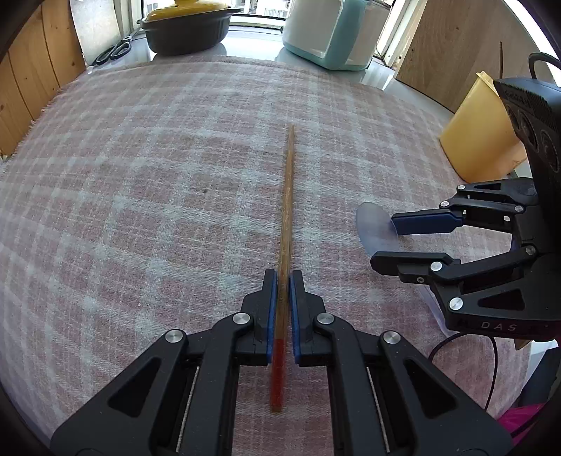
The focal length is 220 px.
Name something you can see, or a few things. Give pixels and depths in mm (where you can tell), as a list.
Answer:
- checked cloth (147, 196): 138 mm
- wooden chopstick (286, 218): 147 mm
- white-and-teal appliance (329, 31)

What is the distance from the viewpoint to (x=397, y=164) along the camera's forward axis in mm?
199

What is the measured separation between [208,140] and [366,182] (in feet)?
0.464

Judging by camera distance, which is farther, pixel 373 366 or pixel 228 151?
pixel 228 151

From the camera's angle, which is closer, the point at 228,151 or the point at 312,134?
the point at 228,151

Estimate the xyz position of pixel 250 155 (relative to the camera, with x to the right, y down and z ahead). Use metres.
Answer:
(-0.025, -0.053, 0.168)

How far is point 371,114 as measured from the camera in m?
0.232

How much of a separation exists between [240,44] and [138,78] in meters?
0.197

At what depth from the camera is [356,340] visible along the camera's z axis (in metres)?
0.066

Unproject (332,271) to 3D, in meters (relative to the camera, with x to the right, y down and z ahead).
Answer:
(0.034, 0.033, 0.138)

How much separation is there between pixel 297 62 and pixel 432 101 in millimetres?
332

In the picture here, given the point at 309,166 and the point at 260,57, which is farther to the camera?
the point at 260,57

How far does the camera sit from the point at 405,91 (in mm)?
320

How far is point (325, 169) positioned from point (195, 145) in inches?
4.41

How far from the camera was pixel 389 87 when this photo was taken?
308mm

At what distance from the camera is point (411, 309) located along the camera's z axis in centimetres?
13.4

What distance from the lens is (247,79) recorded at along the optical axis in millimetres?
223

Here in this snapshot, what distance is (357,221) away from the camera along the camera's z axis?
0.520ft
